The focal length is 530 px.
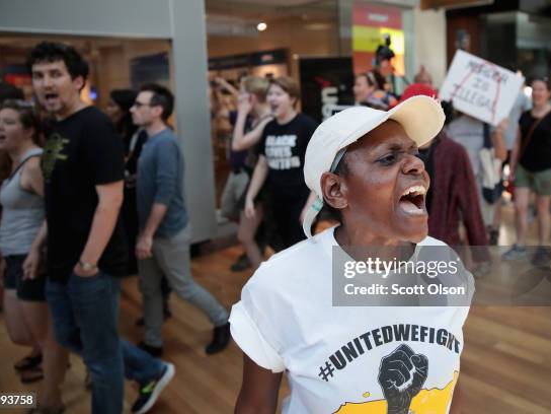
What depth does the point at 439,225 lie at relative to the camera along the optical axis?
302 cm

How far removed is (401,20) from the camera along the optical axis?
840 cm

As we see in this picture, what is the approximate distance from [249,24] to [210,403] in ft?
16.1

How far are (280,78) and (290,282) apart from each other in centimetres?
285

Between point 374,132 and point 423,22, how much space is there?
881 centimetres

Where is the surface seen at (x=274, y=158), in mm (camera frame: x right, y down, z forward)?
(-3, -341, 3723)

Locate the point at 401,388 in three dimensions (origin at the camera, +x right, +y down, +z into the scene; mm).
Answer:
(259, 371, 1078)

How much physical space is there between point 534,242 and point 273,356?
204 inches

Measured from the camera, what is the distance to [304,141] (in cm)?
361

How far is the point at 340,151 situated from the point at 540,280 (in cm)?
47

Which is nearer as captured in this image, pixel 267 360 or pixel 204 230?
pixel 267 360

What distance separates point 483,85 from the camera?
4.03 m

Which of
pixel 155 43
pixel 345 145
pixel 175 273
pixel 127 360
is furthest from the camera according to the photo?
pixel 155 43

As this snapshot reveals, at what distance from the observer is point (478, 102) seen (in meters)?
4.09

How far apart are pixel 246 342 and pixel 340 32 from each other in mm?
7097

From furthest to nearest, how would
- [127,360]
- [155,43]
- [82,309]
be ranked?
1. [155,43]
2. [127,360]
3. [82,309]

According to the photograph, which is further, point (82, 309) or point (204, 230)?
point (204, 230)

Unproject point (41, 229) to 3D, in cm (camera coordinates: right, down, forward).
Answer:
(-115, 11, 258)

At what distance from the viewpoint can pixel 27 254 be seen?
2.65 metres

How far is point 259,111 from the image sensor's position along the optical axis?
464 centimetres

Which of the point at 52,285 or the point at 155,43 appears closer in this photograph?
the point at 52,285

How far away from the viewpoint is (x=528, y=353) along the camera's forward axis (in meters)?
3.27

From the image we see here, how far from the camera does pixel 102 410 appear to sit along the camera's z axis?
237 cm
